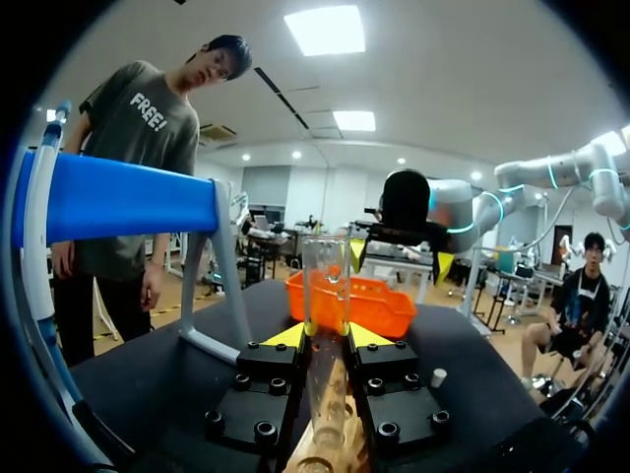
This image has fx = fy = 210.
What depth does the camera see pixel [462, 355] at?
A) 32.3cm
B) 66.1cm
A

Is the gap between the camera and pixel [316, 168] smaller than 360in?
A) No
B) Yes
B

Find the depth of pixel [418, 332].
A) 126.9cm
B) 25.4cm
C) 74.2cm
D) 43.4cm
D

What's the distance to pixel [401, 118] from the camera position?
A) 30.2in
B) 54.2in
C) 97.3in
C

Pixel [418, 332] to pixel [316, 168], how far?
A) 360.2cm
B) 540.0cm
B

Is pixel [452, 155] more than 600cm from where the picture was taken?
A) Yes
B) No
B

